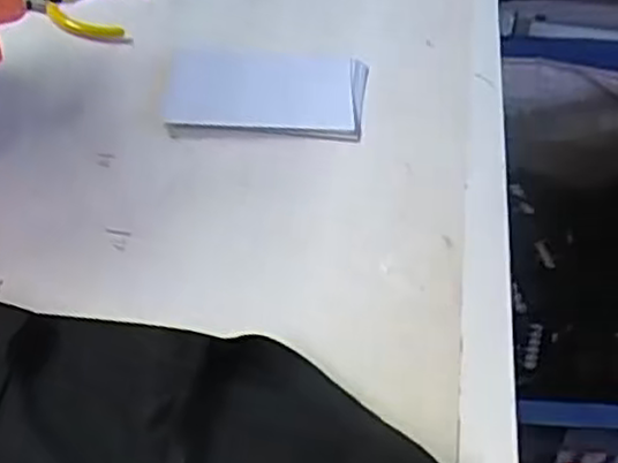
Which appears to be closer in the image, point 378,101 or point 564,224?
point 378,101

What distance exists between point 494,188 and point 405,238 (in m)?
0.07

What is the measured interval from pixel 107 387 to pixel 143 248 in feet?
0.29

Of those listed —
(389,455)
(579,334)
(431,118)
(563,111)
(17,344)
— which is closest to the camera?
(389,455)

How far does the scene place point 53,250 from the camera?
0.42 meters

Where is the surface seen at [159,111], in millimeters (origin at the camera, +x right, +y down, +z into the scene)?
(-89, -72, 497)

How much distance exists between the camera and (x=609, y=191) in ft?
4.10

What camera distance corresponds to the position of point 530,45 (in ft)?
4.04

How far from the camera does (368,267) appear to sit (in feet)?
1.37

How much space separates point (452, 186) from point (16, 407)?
0.25 meters

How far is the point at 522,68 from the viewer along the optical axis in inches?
48.73

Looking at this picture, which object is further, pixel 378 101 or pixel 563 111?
pixel 563 111

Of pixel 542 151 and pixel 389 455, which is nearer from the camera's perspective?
pixel 389 455

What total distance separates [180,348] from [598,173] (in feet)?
3.36

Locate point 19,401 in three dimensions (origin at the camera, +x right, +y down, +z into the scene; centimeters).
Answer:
(-11.9, 7.0, 34.3)

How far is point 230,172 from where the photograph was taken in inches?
18.09

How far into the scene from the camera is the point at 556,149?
4.144ft

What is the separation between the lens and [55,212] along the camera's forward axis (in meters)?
0.43

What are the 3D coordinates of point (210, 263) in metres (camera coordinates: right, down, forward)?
(-0.048, 0.015, 0.406)

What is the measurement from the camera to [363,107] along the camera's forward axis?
508mm

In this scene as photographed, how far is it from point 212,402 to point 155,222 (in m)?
0.12

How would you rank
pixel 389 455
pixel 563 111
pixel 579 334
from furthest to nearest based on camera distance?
pixel 563 111, pixel 579 334, pixel 389 455

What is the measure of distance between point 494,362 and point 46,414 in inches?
7.56
